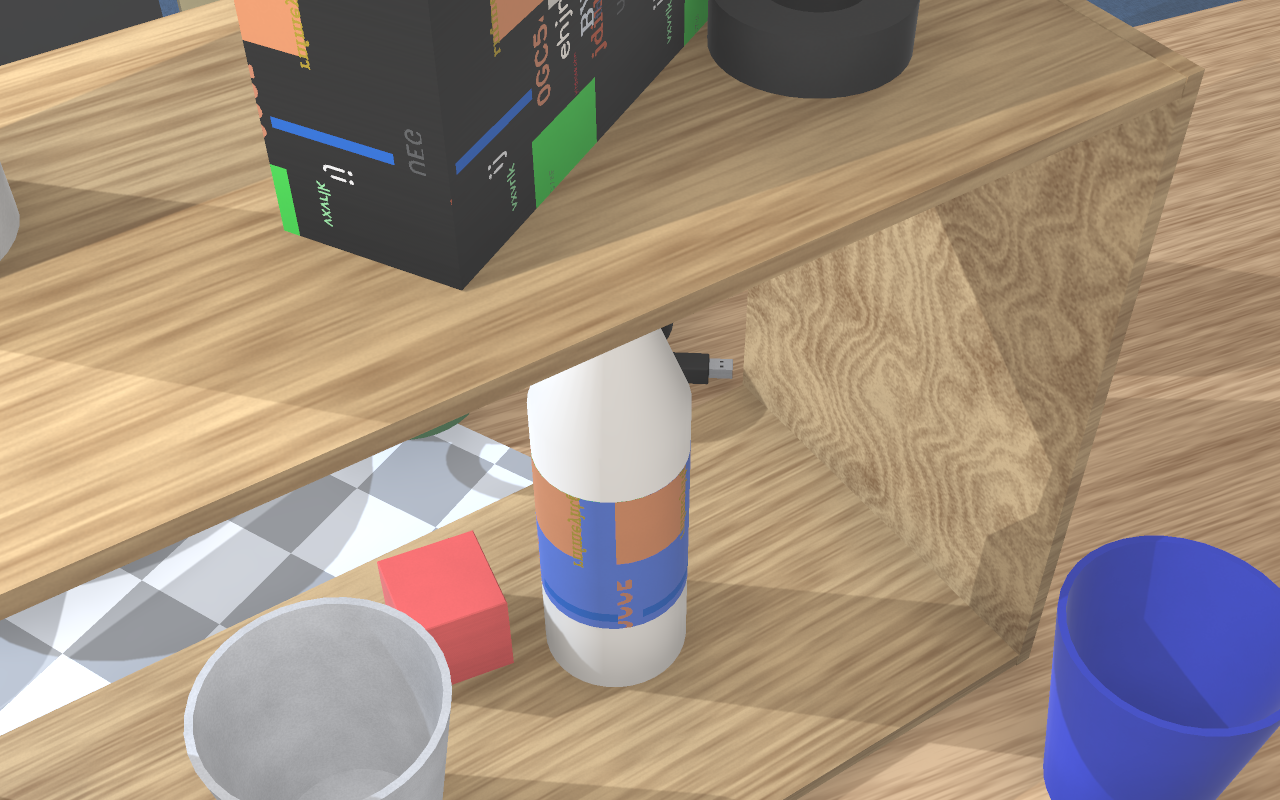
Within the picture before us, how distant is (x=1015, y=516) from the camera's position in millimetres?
588

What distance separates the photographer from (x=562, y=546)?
56.2cm

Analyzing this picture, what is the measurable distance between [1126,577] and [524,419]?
0.305 meters

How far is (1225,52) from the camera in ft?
3.207

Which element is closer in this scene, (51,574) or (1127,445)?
(51,574)

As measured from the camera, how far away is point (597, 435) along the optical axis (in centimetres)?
51.5

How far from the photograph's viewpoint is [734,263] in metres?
0.370

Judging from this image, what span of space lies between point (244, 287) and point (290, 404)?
45 millimetres

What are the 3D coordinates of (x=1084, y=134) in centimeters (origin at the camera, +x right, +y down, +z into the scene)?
(12.5, -7.4, 41.7)

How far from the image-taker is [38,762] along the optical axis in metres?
0.592

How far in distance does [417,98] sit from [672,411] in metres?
0.218

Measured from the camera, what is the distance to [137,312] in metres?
0.358

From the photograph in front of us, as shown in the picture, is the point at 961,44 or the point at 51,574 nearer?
the point at 51,574

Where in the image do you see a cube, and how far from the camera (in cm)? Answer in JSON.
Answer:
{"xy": [453, 602], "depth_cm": 59.5}

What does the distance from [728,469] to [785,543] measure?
2.02 inches

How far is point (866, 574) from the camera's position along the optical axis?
0.657 meters

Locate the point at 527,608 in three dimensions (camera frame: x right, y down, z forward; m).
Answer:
(-0.049, 0.090, 0.645)
